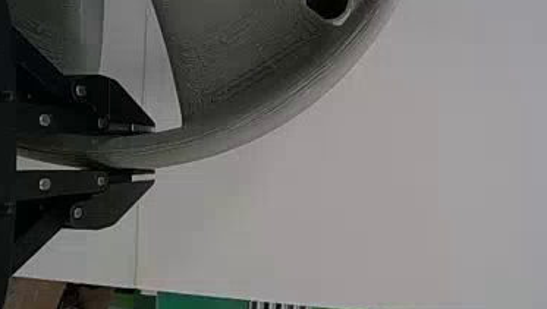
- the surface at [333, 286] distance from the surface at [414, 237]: 4.1 inches
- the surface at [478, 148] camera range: 13.2 inches
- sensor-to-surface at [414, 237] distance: 13.6 inches
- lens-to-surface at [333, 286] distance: 14.0 inches
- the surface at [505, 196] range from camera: 13.1 inches
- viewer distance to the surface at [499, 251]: 13.2 inches
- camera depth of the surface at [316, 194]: 13.9 inches
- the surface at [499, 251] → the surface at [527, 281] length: 1.8 inches
